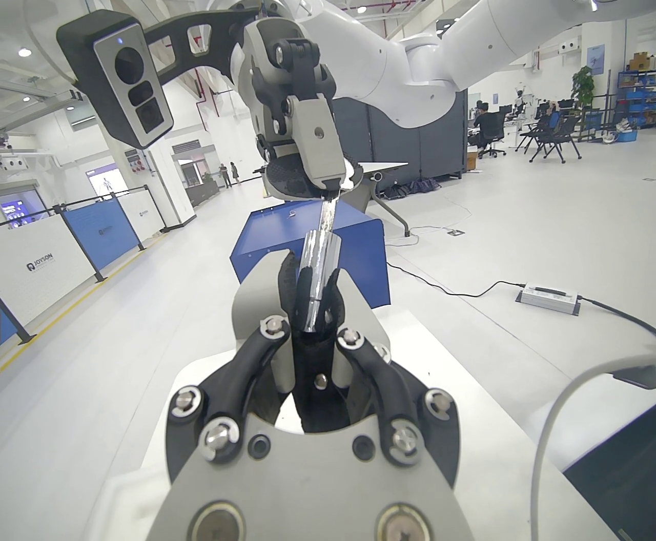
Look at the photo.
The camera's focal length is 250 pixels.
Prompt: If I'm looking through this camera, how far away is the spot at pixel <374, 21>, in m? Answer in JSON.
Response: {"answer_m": 5.81}

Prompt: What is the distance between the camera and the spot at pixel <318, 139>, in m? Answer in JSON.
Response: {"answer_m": 0.13}

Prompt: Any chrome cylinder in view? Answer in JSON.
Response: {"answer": true}

